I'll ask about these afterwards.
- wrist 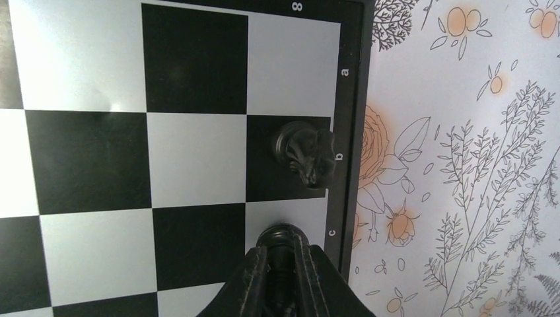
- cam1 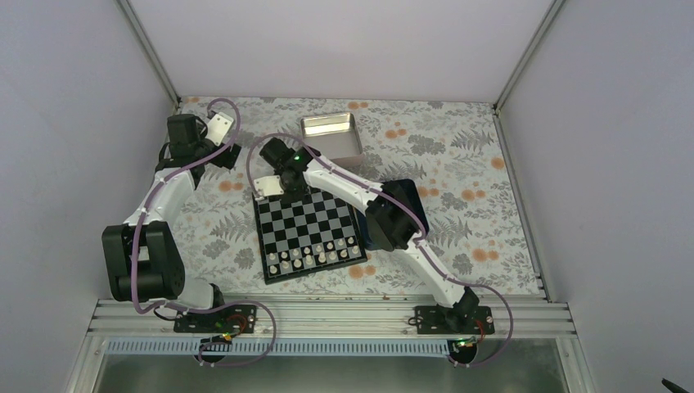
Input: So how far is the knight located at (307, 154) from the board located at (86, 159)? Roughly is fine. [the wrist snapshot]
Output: About 0.07 metres.
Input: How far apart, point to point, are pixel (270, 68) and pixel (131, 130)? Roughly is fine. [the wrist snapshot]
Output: About 0.05 metres.
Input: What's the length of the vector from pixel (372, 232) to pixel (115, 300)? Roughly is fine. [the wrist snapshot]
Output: About 0.11 metres.
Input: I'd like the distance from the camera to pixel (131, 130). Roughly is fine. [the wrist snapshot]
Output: About 0.09 metres.
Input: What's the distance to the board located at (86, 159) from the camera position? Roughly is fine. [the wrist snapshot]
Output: About 0.09 metres.
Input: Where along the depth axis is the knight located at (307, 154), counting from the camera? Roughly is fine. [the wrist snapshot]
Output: About 0.08 metres.
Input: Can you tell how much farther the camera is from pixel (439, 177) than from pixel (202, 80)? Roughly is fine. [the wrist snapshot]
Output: About 0.06 metres.
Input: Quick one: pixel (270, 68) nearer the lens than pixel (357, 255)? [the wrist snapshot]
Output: Yes.
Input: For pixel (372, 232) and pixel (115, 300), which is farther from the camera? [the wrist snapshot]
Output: Pixel (372, 232).
